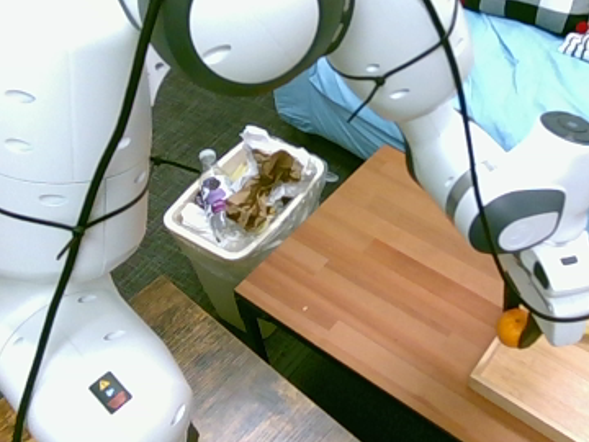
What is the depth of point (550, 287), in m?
0.739
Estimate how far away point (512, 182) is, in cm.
67.1
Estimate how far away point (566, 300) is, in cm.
75.3
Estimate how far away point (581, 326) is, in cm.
77.5
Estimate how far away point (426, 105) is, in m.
0.500
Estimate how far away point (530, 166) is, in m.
0.677
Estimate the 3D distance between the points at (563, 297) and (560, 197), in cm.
13.6
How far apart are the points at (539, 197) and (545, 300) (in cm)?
17.6
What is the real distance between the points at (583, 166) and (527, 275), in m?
0.197
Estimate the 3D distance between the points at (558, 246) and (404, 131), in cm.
31.1
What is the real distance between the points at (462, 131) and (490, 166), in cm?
6.2
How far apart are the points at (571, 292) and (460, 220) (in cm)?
16.3
